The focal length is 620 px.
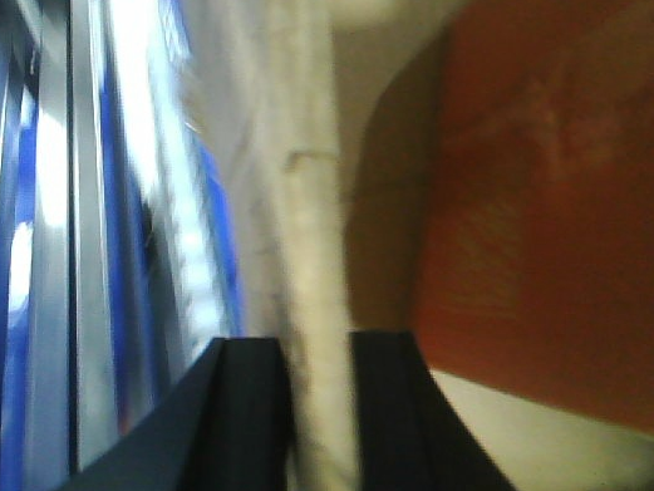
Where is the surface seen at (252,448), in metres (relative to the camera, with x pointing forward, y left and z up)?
(0.081, 0.010, -0.026)

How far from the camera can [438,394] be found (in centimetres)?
8.9

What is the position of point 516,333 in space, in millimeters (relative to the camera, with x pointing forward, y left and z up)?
(182, -54, -25)

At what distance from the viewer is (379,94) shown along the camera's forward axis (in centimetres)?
25.7

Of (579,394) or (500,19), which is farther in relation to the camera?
(500,19)

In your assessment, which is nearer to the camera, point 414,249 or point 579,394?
point 579,394

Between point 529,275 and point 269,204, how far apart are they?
10.6cm

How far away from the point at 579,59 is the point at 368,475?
0.438 ft

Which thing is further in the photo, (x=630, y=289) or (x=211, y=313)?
(x=211, y=313)

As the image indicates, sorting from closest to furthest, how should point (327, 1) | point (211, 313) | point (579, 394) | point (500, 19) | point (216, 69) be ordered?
point (216, 69) < point (579, 394) < point (500, 19) < point (327, 1) < point (211, 313)

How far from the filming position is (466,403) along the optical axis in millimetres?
243

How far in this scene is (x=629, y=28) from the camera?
5.76 inches

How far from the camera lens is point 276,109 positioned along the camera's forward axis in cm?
8.9

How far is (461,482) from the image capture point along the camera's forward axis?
7.3cm

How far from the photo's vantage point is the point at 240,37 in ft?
0.336

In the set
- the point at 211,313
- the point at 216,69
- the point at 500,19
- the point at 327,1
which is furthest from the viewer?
the point at 211,313

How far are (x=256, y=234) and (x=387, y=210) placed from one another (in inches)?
5.99

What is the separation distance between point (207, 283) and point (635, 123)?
1.101ft

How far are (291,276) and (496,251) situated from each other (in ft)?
0.388

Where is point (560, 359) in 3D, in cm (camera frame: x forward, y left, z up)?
(16.4, -5.9, -2.9)

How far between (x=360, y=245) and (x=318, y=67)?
0.573ft

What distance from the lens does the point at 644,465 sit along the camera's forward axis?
10.31 inches

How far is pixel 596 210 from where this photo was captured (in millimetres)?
152
